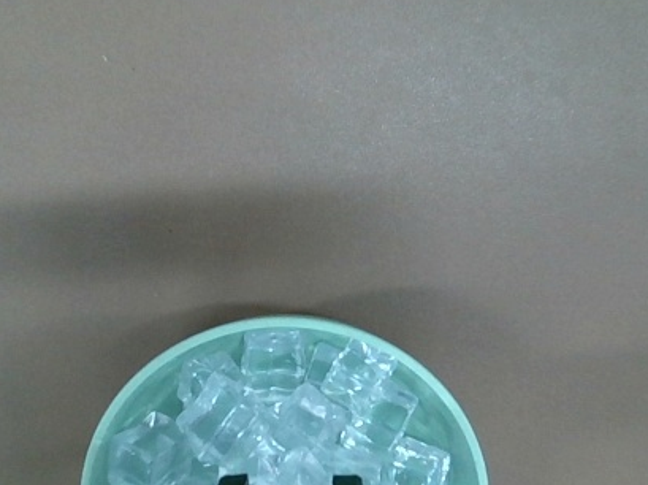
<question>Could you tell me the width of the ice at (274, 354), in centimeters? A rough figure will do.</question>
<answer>Just about 2 cm.</answer>
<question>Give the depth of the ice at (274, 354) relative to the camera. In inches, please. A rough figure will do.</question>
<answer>Approximately 8 in.</answer>
